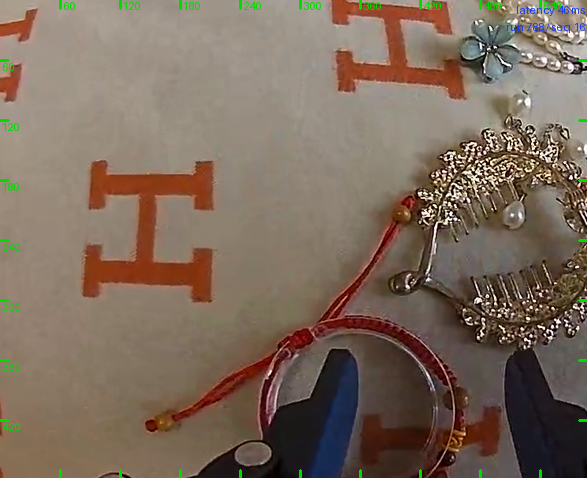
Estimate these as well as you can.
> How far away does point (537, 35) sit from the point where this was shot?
Roughly 161 mm.
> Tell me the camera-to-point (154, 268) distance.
Roughly 151 mm.
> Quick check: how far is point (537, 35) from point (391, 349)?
Roughly 133 mm.
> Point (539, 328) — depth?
Roughly 140 mm.
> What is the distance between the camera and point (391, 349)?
Roughly 144 mm.
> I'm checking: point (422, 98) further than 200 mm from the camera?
Nope.
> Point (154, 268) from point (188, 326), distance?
Roughly 21 mm.
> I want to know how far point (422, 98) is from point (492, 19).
Roughly 50 mm.
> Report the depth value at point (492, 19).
Roughly 165 mm.
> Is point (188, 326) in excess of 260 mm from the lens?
Nope.
